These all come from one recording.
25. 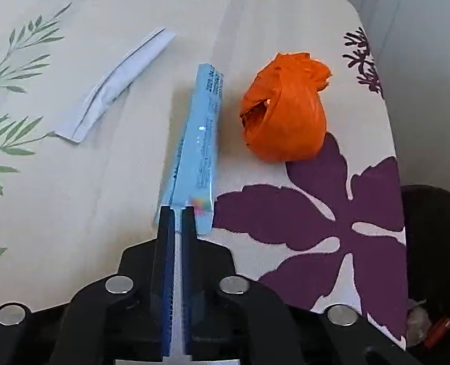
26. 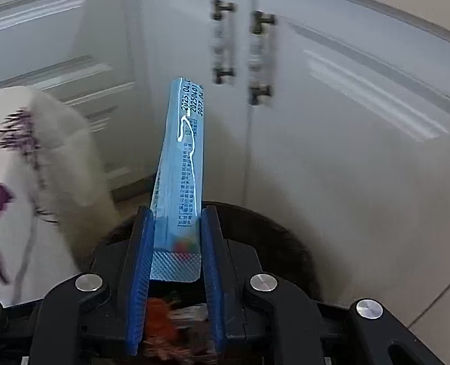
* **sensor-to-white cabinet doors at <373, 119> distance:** 0.300m.
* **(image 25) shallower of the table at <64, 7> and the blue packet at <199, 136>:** The blue packet.
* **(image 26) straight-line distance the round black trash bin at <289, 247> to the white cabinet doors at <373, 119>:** 0.199m.
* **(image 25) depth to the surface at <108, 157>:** 0.161m.
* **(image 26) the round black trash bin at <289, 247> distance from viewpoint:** 0.431m.
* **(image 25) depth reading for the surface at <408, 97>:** 0.579m.
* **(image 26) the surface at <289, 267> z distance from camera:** 0.428m.
